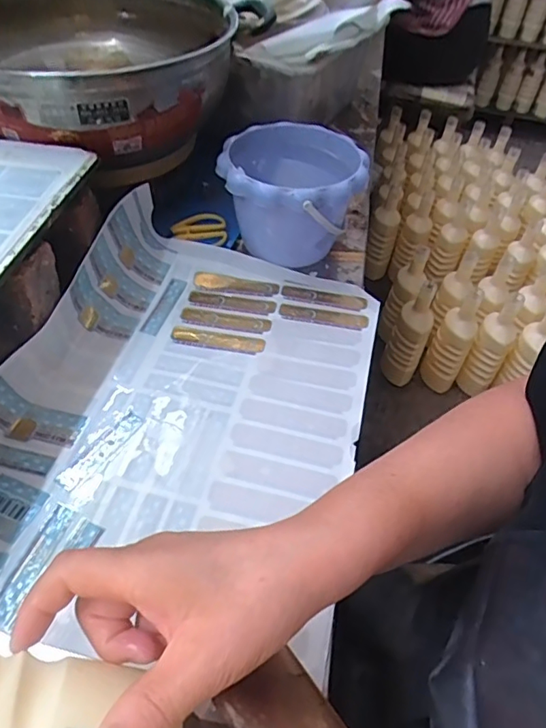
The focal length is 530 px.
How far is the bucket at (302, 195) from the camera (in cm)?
60.4
